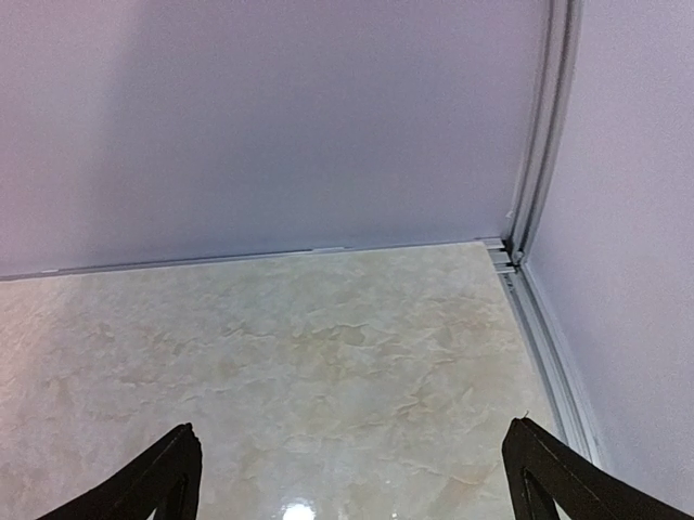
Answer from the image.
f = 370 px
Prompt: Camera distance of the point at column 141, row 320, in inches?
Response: The depth is 16.6 in.

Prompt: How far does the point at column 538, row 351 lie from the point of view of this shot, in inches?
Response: Approximately 14.6 in.

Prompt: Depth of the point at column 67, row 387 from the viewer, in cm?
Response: The point at column 67, row 387 sits about 34.8 cm away.

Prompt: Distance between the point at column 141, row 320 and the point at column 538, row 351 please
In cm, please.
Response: It comes to 48.5 cm.

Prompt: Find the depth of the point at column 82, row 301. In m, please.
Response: Roughly 0.453 m from the viewpoint.

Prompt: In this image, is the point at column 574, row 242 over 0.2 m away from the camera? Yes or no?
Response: yes

